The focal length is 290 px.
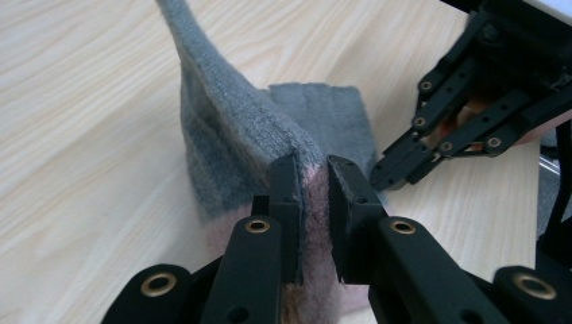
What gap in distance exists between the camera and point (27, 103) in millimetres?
186

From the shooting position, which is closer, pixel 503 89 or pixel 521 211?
pixel 503 89

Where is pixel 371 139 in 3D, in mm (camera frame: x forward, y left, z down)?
(217, -63, -17)

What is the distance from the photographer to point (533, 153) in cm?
24.5

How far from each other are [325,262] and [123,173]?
138 millimetres

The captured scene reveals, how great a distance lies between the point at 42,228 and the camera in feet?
0.49

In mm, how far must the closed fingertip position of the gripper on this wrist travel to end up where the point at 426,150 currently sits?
94

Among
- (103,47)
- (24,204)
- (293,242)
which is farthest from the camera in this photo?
(103,47)

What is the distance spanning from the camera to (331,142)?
0.690 feet

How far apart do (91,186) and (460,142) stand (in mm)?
211

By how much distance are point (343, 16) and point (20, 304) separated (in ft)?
1.07

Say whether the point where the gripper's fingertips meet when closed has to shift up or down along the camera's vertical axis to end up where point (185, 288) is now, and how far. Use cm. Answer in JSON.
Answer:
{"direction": "down", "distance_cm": 1.7}

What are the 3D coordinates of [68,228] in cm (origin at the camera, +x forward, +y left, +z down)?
(15.3, 11.5, 3.5)

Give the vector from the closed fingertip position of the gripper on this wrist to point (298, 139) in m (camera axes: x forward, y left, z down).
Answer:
(0.001, 0.005, -0.016)

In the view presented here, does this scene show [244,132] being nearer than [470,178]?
Yes

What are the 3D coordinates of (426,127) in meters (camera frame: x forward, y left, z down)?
(0.175, -0.085, -0.021)

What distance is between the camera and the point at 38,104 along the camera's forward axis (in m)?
0.19

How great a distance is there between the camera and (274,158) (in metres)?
0.11

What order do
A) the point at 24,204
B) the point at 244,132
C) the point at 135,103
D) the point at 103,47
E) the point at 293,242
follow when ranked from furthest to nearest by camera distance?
the point at 103,47
the point at 135,103
the point at 24,204
the point at 244,132
the point at 293,242

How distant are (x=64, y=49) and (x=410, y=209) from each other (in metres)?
0.27

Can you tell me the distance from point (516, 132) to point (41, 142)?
268mm

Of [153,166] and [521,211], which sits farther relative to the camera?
[521,211]

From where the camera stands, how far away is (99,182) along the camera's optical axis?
0.551 ft

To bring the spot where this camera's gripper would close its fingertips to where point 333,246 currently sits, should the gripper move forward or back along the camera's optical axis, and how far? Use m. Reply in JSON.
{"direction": "back", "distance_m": 0.024}

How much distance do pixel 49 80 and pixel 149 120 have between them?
2.96 inches

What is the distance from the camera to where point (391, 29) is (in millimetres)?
305

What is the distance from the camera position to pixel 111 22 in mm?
237
